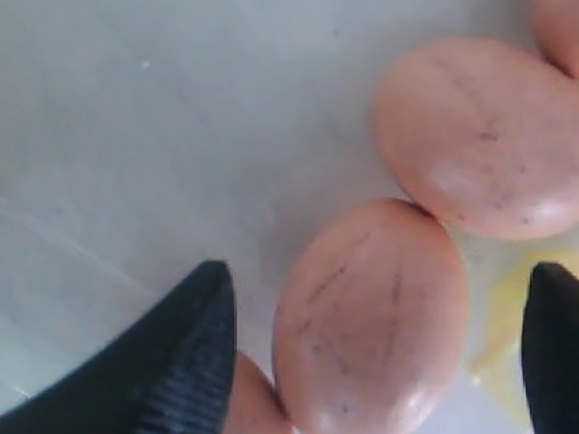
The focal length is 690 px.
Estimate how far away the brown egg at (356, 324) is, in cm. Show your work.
Physical span ≈ 4.0 cm
Endpoints: (279, 303), (460, 353)
Span in the image = √((460 - 279)² + (353 - 303)²) = 188 px
Distance from the camera = focal length · physical span / span in the image = 690 · 4.0 / 188 = 14.7 cm
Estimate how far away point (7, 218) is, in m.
0.16
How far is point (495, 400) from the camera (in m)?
0.20
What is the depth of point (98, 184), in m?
0.17
